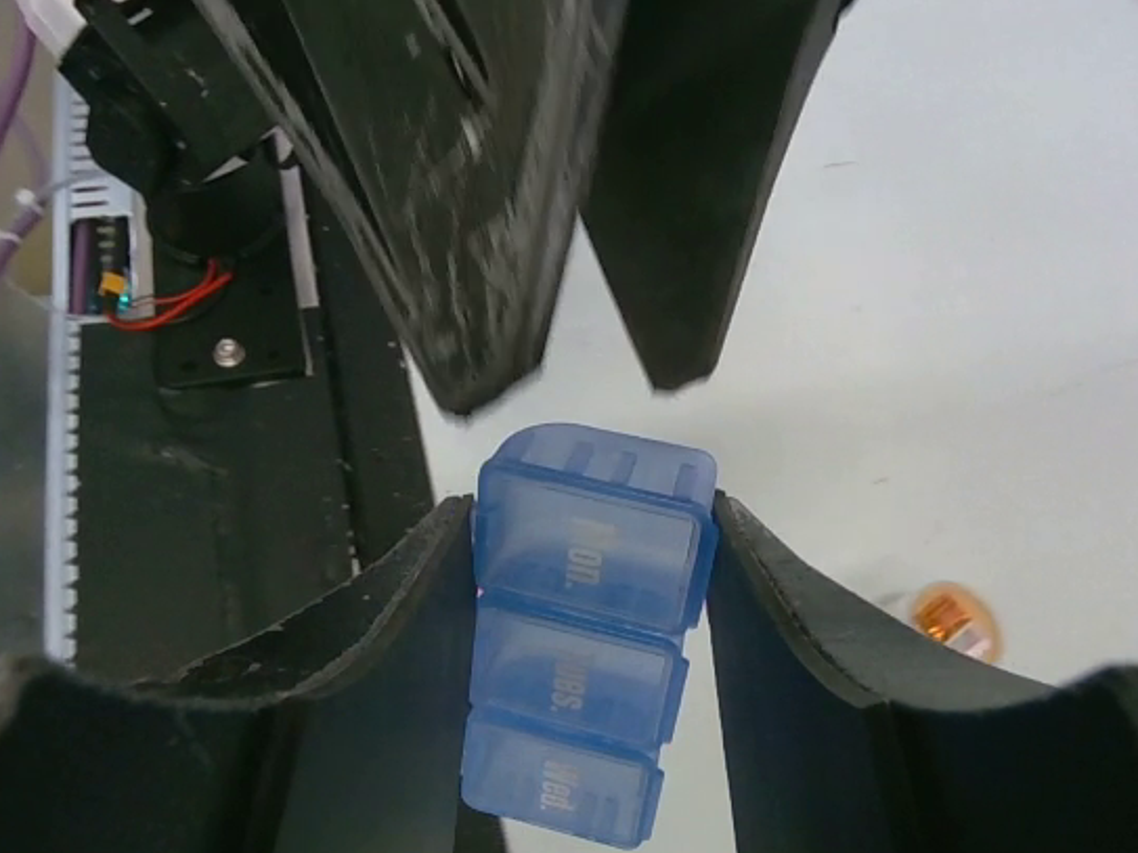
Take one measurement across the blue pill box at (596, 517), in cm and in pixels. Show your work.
Real size ≈ 3.1 cm
Edge pixels: (576, 613), (614, 434)
Size in the image = √((614 − 576)² + (613 − 434)²) = 183 px
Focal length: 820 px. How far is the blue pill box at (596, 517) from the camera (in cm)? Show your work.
Depth = focal length × real size / size in the image = 820 × 3.1 / 183 = 13.9 cm
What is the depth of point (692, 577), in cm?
13.2
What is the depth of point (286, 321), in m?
0.429
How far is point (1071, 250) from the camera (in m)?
0.559
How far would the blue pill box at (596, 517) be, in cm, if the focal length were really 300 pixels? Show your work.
Depth = focal length × real size / size in the image = 300 × 3.1 / 183 = 5.1 cm
